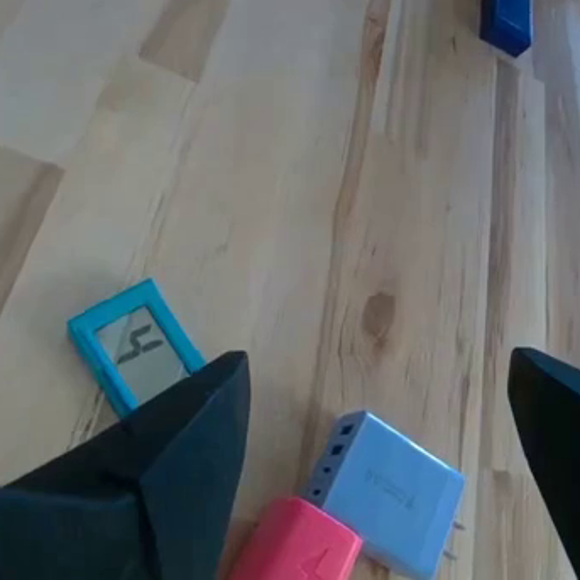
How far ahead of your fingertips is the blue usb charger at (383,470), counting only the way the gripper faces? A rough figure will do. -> 8cm
